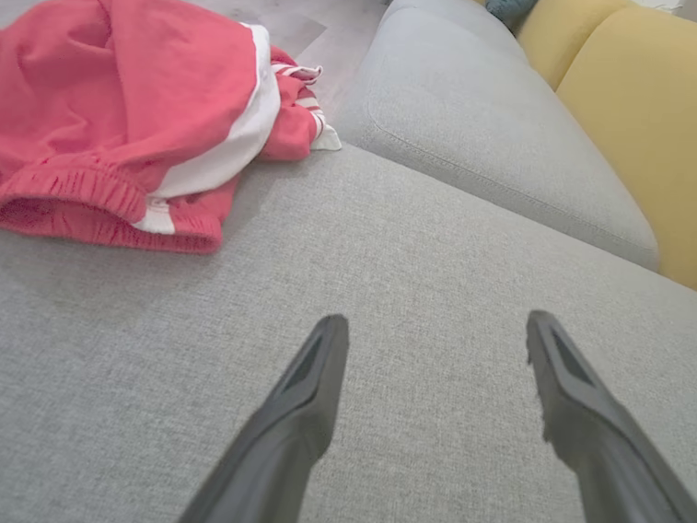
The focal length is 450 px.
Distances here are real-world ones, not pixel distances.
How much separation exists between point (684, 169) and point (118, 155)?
2.952ft

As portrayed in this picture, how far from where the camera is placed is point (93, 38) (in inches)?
10.56

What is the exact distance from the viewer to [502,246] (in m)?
0.374

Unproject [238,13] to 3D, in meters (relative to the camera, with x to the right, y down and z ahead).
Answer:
(-0.425, -0.978, 1.919)

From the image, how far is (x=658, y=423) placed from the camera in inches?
10.10

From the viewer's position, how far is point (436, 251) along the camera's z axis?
0.330 metres

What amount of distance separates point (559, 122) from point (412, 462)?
926 mm

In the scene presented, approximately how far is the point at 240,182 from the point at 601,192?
608 mm

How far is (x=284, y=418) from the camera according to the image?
78 mm

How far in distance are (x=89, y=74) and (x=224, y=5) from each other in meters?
1.915

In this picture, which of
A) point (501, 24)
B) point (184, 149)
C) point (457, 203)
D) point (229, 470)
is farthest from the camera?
point (501, 24)

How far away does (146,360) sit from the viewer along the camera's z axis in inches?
8.12

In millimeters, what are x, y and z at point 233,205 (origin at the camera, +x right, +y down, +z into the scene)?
(-70, -35, 303)

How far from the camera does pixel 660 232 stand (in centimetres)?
74.1

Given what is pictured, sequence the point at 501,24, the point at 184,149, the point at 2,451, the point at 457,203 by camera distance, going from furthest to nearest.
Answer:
1. the point at 501,24
2. the point at 457,203
3. the point at 184,149
4. the point at 2,451

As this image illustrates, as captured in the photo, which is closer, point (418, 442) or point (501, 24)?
point (418, 442)

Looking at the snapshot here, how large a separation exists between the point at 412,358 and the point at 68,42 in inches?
9.46

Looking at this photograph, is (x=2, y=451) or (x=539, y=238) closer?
(x=2, y=451)

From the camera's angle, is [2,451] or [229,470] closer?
[229,470]

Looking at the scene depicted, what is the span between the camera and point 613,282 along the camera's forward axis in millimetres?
394

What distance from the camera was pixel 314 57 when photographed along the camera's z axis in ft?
6.049

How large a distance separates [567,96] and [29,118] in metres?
1.502

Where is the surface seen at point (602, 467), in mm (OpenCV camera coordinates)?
(39, 32, 62)
